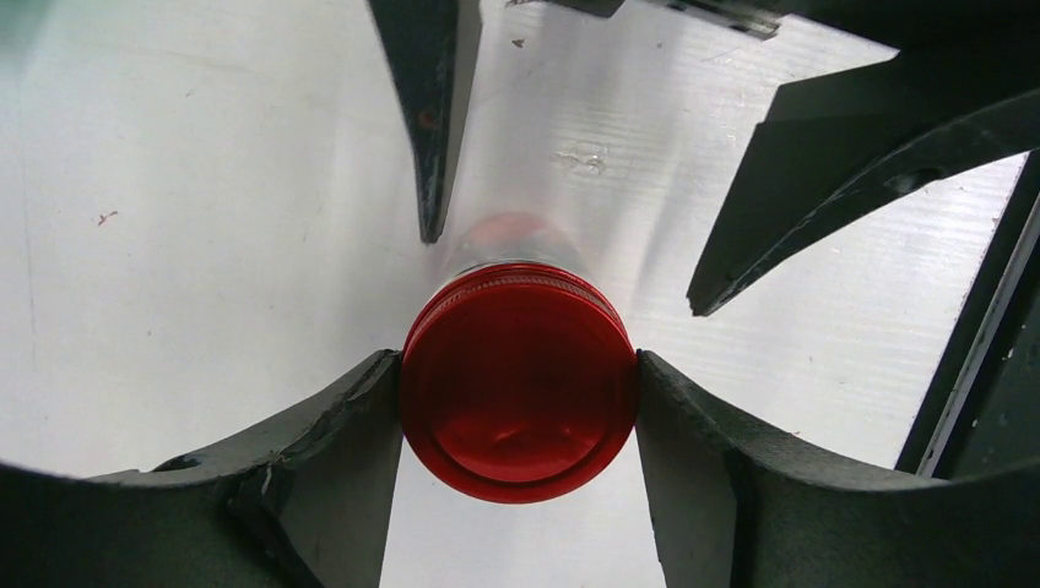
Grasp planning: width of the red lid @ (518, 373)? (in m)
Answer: 0.058 m
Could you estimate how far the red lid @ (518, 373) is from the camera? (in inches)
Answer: 5.2 in
